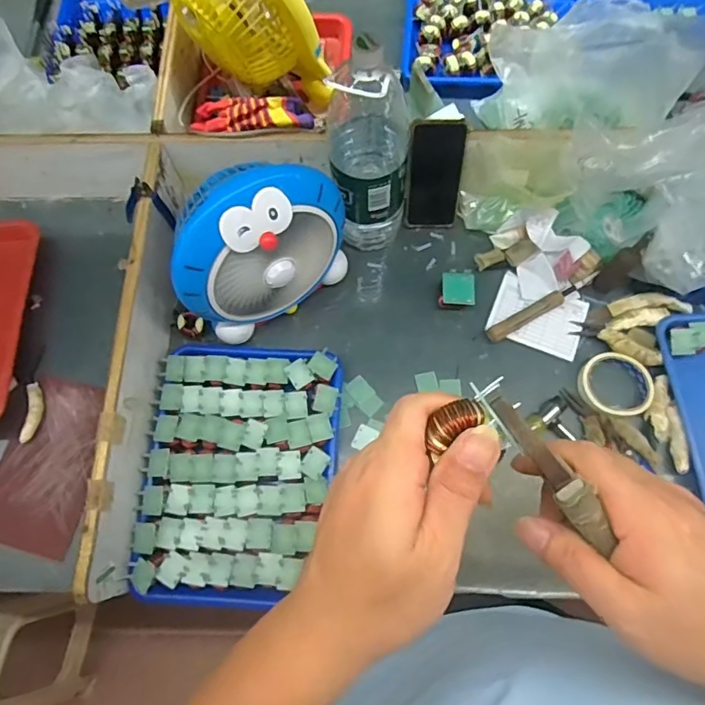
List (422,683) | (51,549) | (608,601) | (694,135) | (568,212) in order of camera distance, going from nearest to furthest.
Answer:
(608,601) → (422,683) → (694,135) → (51,549) → (568,212)

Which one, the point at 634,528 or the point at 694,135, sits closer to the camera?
the point at 634,528

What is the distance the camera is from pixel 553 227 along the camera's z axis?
78.3cm

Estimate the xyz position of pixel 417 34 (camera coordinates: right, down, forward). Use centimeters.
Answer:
(11.8, -57.6, 93.4)

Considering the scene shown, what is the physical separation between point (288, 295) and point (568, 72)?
1.637 feet

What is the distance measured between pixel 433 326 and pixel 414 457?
21.87 inches

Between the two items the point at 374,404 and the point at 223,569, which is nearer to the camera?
the point at 223,569

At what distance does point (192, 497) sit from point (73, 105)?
57.3 cm

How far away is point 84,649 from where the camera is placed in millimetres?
1220

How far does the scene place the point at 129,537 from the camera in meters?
0.646

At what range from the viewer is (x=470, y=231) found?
82.4 cm

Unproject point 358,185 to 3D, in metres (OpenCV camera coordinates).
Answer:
(0.008, -0.223, 0.689)

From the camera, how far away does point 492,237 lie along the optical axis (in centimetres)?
79.3

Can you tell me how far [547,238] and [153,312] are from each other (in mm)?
581

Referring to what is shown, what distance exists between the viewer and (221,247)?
0.593 m

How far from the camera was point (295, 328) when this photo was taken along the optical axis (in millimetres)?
775

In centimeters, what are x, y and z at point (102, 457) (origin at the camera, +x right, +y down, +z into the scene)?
(-29.1, 12.3, 60.1)

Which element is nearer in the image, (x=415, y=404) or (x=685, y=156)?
(x=415, y=404)

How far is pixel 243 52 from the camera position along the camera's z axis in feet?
2.517

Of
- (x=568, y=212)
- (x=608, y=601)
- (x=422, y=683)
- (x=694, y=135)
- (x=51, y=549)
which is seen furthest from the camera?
(x=568, y=212)

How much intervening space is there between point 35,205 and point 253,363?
0.500m

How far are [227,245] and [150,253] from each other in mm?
197

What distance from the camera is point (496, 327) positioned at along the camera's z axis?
0.754 m
